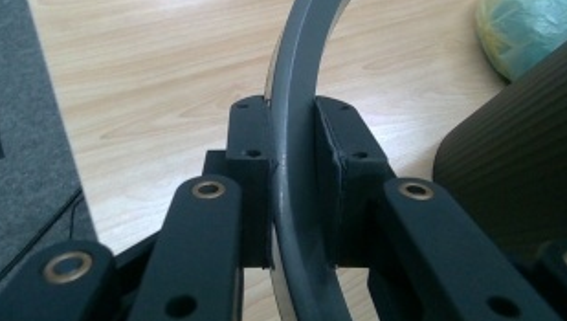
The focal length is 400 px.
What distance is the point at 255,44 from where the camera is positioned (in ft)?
1.427

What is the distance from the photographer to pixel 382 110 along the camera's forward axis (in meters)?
0.446

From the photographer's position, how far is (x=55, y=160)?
0.922m

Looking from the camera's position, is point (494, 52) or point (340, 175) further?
point (494, 52)

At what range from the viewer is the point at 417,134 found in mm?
447

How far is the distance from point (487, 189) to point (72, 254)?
1.151ft

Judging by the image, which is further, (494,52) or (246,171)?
(494,52)

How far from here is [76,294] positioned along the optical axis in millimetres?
54

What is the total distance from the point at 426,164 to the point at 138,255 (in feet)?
1.334

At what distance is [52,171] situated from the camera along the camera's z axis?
91.2cm

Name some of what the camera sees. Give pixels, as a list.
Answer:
- grey ring (294, 107)

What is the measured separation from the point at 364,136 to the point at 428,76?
43.3 cm

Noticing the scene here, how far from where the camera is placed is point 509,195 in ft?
1.064

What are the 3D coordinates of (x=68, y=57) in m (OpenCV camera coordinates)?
(-0.211, -0.101, 0.375)

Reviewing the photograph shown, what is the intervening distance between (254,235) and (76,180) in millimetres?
964

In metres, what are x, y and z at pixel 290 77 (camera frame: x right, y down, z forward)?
(0.002, -0.022, 0.105)

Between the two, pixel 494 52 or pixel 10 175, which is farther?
pixel 10 175

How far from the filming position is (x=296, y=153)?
9.9cm
